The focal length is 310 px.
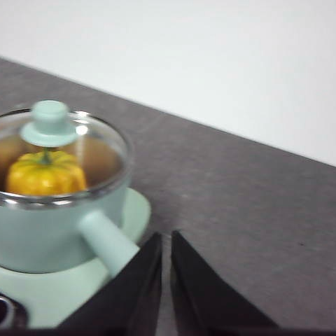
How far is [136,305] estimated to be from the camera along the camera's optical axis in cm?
7.3

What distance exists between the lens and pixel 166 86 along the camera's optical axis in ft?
2.456

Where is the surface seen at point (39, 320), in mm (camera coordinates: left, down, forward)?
(104, 124, 256)

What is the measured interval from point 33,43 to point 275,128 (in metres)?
0.652

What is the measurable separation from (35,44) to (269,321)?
920 mm

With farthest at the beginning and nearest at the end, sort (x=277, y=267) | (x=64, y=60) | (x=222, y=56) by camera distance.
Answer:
(x=64, y=60) → (x=222, y=56) → (x=277, y=267)

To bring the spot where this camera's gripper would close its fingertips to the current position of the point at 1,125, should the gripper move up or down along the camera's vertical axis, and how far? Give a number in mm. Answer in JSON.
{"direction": "up", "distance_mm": 74}

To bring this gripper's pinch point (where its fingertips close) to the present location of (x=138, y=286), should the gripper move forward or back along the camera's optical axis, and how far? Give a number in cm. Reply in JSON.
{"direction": "back", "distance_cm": 4.1}

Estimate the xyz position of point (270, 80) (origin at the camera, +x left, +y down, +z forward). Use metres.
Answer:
(-0.211, -0.181, 0.655)

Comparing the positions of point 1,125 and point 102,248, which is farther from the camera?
point 1,125

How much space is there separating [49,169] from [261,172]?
421 mm

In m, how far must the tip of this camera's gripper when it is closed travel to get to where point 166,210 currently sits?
0.356

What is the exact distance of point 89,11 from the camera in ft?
2.393

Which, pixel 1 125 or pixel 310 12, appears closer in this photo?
pixel 1 125

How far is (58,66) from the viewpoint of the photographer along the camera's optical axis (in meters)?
0.839

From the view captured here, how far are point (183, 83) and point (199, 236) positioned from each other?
40.9cm

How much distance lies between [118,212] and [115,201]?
0.027 metres

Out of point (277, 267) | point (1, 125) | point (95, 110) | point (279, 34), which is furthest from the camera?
point (95, 110)

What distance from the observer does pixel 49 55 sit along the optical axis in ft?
2.728

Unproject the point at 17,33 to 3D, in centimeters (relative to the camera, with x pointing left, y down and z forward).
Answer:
(39.7, -35.5, 83.4)

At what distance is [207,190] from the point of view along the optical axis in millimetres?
540

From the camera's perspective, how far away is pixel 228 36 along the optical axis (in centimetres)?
64.4

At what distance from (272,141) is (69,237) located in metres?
0.563

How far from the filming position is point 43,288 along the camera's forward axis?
279 millimetres

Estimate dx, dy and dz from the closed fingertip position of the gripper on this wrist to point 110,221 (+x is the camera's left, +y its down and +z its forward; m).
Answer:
(0.050, 0.017, 0.151)

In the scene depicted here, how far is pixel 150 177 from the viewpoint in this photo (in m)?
0.543

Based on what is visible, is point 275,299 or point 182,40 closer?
point 275,299
